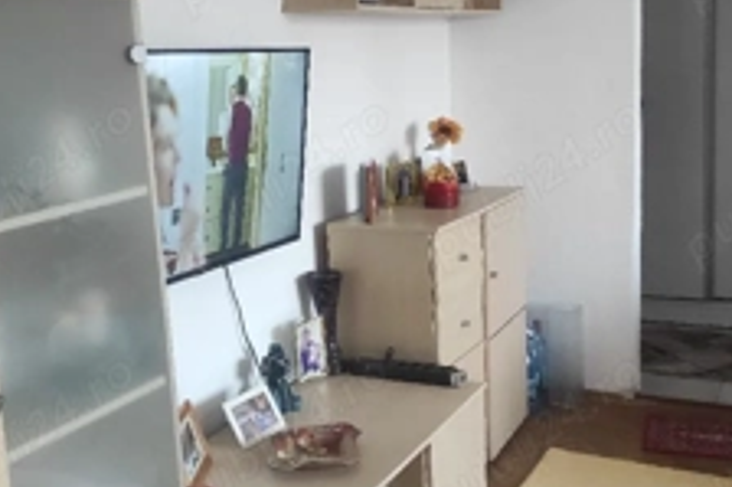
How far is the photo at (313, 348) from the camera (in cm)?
294.7
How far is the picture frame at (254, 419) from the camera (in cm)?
252.7
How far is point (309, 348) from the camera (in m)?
2.934
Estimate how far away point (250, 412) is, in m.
2.514
